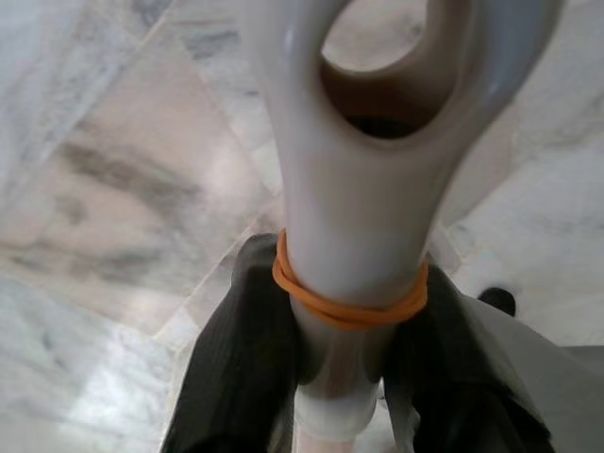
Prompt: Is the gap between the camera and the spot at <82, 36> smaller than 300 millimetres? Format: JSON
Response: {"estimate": false}

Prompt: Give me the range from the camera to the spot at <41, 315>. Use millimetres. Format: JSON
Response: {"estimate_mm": 646}

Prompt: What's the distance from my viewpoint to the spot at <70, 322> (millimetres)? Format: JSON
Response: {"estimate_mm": 647}

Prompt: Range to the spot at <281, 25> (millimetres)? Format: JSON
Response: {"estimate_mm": 54}

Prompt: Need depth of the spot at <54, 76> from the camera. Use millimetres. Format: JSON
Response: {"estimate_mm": 631}

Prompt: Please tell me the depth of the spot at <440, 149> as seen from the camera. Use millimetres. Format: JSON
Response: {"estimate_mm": 63}

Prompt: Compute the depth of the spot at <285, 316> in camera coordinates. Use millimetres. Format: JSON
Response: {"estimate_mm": 64}

